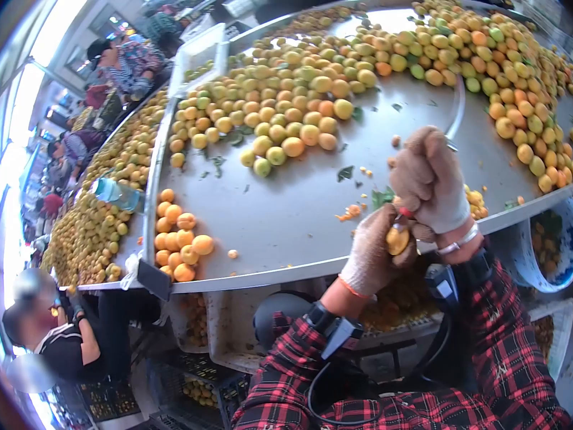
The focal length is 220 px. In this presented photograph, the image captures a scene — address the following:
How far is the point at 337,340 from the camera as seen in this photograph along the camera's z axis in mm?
243

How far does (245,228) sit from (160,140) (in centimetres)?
55.7

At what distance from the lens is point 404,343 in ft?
2.035

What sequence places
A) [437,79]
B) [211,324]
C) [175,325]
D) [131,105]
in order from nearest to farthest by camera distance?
[437,79], [211,324], [175,325], [131,105]

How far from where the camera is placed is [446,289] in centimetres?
19.7

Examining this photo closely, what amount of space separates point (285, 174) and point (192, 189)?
0.313 m

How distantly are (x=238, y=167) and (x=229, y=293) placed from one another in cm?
65.2

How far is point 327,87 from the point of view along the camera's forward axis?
1.621ft

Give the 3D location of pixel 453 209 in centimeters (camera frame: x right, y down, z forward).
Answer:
(17.4, -0.7, 18.2)

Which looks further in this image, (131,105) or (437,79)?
(131,105)

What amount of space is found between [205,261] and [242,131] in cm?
39.1

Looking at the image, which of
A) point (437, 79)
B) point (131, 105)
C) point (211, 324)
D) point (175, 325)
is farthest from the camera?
point (131, 105)

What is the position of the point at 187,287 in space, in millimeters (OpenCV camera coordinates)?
(-254, 181, 498)

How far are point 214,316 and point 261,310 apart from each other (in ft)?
1.923

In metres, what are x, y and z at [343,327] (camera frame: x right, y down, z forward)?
(0.070, 0.143, 0.246)

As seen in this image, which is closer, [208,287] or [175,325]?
[208,287]

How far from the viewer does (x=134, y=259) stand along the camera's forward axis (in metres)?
0.581

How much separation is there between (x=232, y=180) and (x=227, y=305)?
25.67 inches

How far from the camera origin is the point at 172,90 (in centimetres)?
79.1

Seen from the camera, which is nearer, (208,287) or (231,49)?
(208,287)

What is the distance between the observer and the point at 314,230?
1.488 feet

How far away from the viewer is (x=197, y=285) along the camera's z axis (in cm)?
49.4

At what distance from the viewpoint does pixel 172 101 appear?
81.3 cm
